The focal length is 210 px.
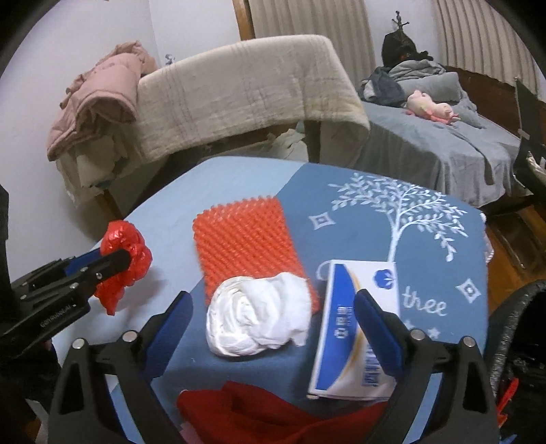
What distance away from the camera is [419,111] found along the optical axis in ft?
2.454

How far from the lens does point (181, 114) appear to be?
0.478 meters

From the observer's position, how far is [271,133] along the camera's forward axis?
2.077 m

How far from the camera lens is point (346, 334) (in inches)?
4.52

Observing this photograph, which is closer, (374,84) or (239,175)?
(239,175)

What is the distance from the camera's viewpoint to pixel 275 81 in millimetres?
453

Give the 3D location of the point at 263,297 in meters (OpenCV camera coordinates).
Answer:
(-0.006, 0.039, 0.124)

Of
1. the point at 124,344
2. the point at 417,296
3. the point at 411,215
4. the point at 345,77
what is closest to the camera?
the point at 124,344

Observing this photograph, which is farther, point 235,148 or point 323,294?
point 235,148

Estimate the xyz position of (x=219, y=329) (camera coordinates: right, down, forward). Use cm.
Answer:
(-3.4, 6.2, 12.2)

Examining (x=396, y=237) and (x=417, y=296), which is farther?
(x=396, y=237)

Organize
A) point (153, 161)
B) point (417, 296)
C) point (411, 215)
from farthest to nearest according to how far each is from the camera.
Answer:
point (153, 161)
point (411, 215)
point (417, 296)

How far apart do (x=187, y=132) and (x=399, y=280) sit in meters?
0.602

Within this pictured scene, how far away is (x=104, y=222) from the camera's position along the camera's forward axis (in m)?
0.861

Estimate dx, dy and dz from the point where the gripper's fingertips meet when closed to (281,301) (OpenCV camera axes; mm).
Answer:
(4, 4, -10)

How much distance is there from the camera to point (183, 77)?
408 millimetres

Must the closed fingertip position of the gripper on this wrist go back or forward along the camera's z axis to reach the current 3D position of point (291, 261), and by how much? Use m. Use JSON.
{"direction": "forward", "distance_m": 0.056}

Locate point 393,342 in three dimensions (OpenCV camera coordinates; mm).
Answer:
(49, 44, 66)

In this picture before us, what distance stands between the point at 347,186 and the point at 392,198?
6.8 centimetres

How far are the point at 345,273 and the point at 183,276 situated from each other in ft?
0.551

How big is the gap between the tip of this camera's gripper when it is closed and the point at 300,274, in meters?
0.053

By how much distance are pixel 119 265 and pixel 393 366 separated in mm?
191

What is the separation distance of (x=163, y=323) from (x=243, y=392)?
78mm

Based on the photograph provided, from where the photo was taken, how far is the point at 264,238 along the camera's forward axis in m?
0.204

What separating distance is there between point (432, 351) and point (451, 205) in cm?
27.2

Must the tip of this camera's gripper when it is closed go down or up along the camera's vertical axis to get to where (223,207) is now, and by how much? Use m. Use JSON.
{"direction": "up", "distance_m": 0.065}

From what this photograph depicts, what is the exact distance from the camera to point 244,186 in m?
0.338
